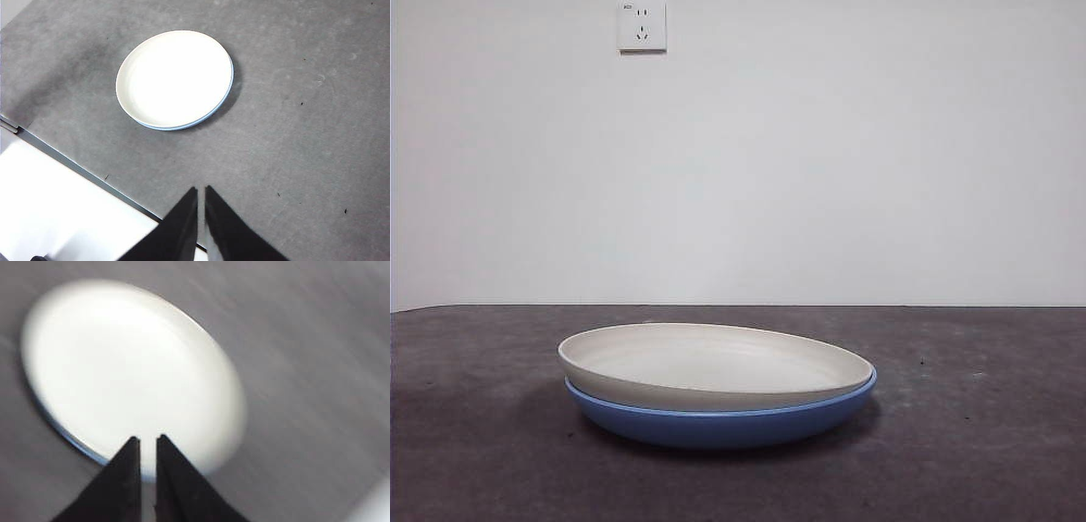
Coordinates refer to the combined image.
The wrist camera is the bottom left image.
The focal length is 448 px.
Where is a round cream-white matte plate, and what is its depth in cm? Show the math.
Location: (130, 375)
Edges: (32, 306), (229, 455)
Size in the image = √((229 - 32)² + (455 - 306)²) = 247 px
Actual size ≈ 24.9 cm
Depth = focal length · actual size / size in the image = 448 · 24.9 / 247 = 45.2 cm
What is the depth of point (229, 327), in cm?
54.7
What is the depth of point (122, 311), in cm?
49.8
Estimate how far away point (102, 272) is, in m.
0.53
